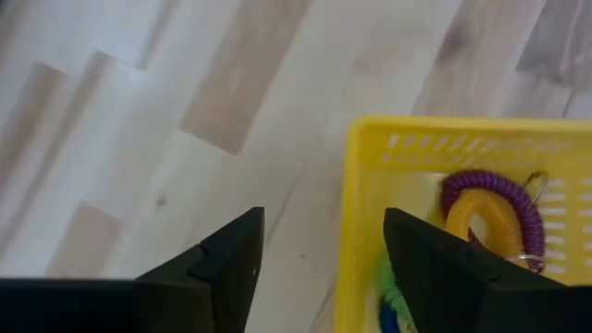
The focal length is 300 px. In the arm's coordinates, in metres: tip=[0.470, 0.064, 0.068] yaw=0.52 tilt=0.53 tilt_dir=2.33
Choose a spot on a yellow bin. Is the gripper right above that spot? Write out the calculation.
Yellow bin: pixel (405, 151)
Where the gripper would land: (331, 217)
Error right in the picture ≈ 0.040 m
Error up in the picture ≈ 0.034 m
Picture right, in the arm's axes = (cos(yaw), sin(yaw)) = (cos(0.52), sin(0.52)) = (0.868, 0.497)
Picture up, in the arm's axes = (-sin(yaw), cos(yaw)) = (-0.497, 0.868)
Move = error right × picture right + error up × picture up = 0.040 × (0.868, 0.497) + 0.034 × (-0.497, 0.868) = (0.018, 0.049) m
New position = tip + move = (0.470, 0.064) + (0.018, 0.049) = (0.488, 0.113) m
Distance to move = √(0.018² + 0.049²) = 0.052 m
Lined up (within 0.02 m)? 0.052 ≥ 0.02, so no
